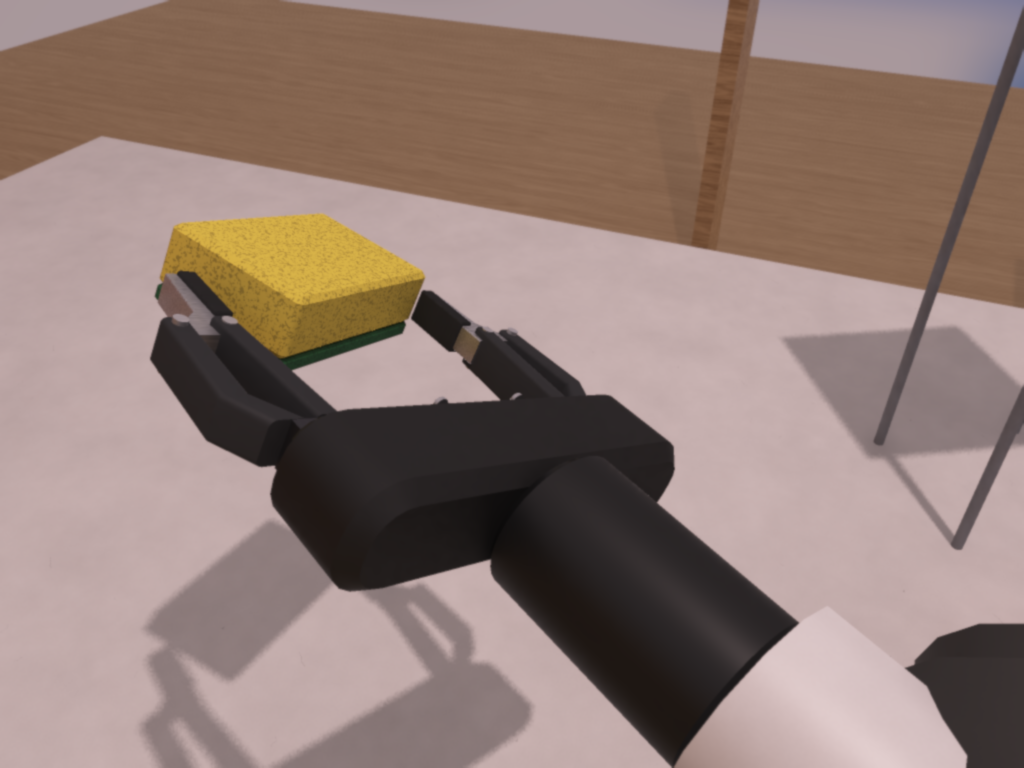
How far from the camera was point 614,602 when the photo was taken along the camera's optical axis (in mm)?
204

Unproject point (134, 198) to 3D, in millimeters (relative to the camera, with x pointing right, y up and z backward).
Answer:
(-426, 209, -964)

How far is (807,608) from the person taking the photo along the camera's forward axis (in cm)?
50.9

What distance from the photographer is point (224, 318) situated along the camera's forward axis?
0.816 feet

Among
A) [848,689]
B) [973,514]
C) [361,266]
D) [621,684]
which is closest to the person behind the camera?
[848,689]

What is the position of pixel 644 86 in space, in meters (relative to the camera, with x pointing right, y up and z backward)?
(0.621, 1.395, -4.004)

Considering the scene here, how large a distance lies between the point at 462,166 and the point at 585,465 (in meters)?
3.072

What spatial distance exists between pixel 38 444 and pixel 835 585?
1.822ft

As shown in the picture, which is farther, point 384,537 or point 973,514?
point 973,514

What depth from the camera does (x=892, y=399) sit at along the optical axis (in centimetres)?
60.8

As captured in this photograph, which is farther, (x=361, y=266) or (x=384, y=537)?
(x=361, y=266)

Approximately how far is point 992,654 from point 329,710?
31.3cm

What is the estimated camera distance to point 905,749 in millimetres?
168

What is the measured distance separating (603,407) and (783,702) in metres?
0.128

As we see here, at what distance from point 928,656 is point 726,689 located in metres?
0.214

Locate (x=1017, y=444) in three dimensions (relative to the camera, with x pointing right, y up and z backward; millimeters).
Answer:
(377, -45, -636)

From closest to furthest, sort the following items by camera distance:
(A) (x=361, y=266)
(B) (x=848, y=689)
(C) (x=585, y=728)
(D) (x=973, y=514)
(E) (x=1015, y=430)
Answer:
(B) (x=848, y=689) < (A) (x=361, y=266) < (C) (x=585, y=728) < (E) (x=1015, y=430) < (D) (x=973, y=514)

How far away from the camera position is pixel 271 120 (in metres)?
3.549

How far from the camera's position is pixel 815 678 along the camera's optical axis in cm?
17.8

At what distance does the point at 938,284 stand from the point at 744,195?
101.68 inches

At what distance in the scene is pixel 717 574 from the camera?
206 millimetres

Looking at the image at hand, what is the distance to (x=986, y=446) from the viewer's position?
63.4cm
